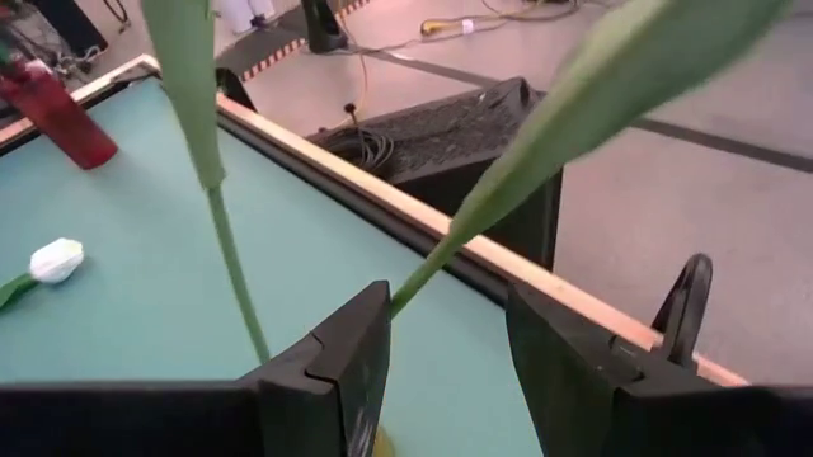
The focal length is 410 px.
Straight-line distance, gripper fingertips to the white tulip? 0.44 m
